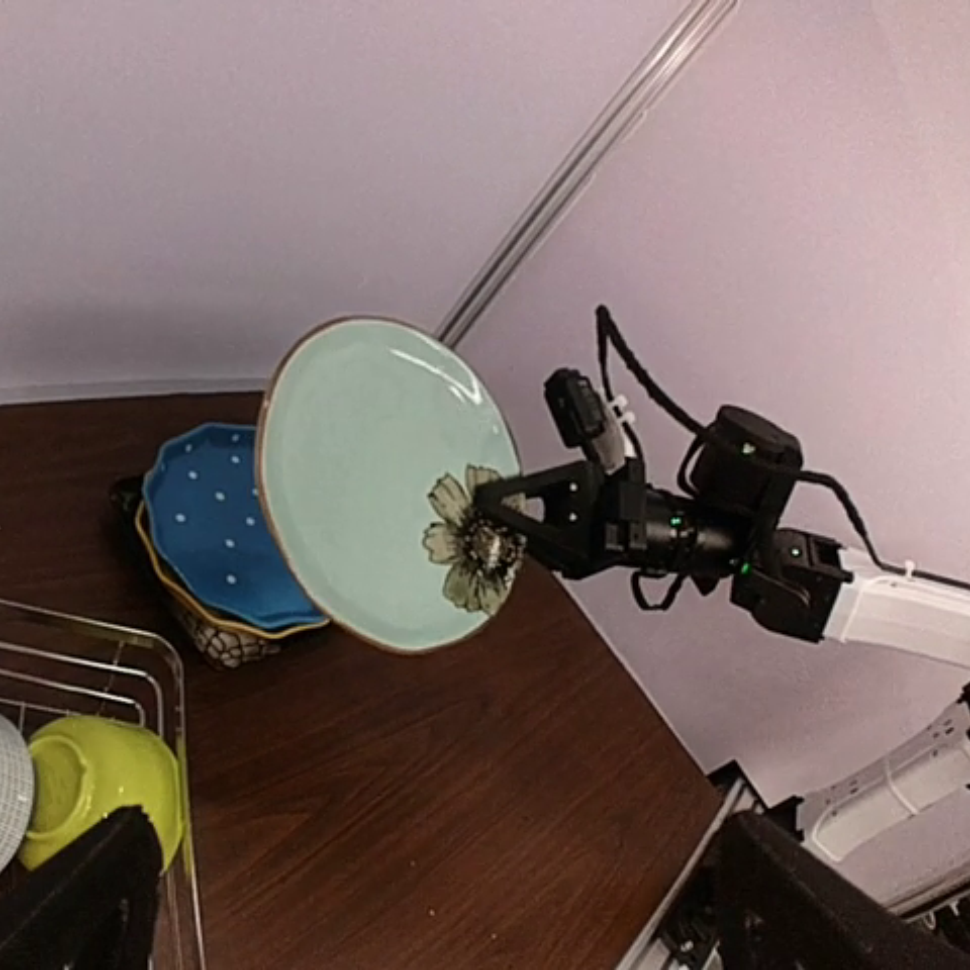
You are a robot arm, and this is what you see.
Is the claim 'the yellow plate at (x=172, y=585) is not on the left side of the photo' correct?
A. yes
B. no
B. no
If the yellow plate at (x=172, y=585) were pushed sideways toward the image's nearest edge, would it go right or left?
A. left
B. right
A. left
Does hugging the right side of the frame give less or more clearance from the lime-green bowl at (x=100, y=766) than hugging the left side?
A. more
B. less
A. more
